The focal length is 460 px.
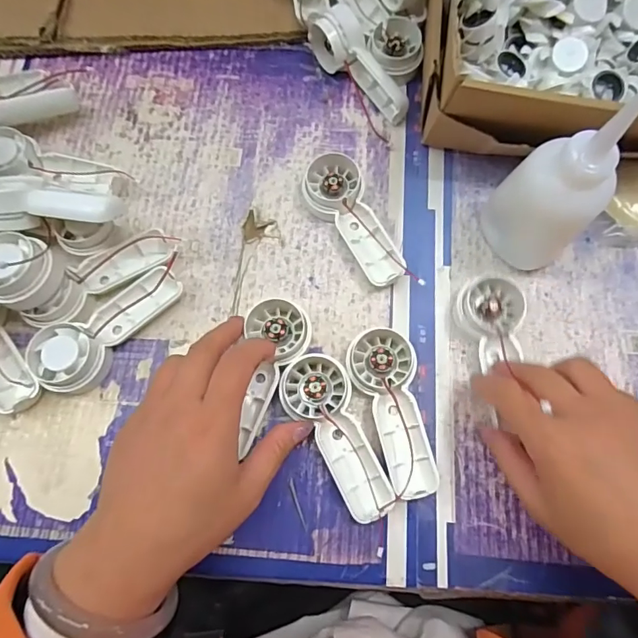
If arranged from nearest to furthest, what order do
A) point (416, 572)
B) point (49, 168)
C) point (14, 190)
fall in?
point (416, 572), point (14, 190), point (49, 168)

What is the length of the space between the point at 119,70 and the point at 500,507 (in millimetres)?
473

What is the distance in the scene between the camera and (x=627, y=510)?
0.214 metres

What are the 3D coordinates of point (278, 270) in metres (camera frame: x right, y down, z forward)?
(-0.030, -0.038, 0.356)

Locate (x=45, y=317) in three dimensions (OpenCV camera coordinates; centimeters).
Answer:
(-19.0, -0.1, 33.3)

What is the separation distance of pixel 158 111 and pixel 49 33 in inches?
4.57

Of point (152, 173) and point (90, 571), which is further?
point (152, 173)

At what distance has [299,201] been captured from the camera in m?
0.371

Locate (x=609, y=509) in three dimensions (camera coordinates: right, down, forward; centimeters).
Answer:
(14.1, 9.2, 21.7)

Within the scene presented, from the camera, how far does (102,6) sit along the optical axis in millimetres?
427

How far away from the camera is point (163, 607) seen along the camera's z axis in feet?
0.819

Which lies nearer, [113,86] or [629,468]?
[629,468]

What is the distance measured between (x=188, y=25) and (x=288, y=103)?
0.121 metres

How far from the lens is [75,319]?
1.114 feet

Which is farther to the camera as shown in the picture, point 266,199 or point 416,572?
point 266,199

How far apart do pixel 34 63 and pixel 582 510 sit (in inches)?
21.37

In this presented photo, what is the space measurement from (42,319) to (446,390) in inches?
11.35

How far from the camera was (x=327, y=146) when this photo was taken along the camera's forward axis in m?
0.382

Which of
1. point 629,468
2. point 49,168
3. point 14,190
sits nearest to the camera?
point 629,468

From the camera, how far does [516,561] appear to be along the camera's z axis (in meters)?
0.290

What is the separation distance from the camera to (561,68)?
305mm

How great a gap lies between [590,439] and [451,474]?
0.331 feet

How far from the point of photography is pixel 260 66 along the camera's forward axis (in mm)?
416
